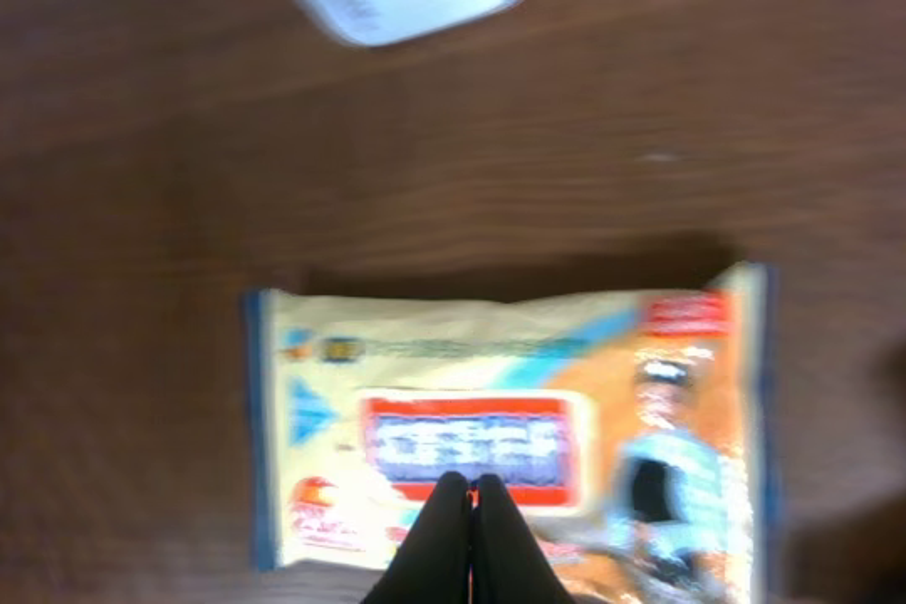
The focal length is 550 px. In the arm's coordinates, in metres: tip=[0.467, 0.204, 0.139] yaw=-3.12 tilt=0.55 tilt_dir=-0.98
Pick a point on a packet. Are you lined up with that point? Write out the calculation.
Packet: pixel (586, 393)
Where the gripper would land: (563, 402)
Error right in the picture ≈ 0.008 m
Error up in the picture ≈ 0.004 m
Picture right, in the arm's axes = (cos(yaw), sin(yaw)) = (cos(-3.12), sin(-3.12)) = (-1.000, -0.022)
Picture up, in the arm's axes = (-sin(yaw), cos(yaw)) = (0.022, -1.000)
Move = error right × picture right + error up × picture up = 0.008 × (-1.000, -0.022) + 0.004 × (0.022, -1.000) = (-0.008, -0.004) m
Goal = tip + move = (0.467, 0.204) + (-0.008, -0.004) = (0.459, 0.200) m
Distance to move = √((-0.008)² + (-0.004)²) = 0.009 m
Lined up (within 0.02 m)? 0.009 < 0.02, so yes
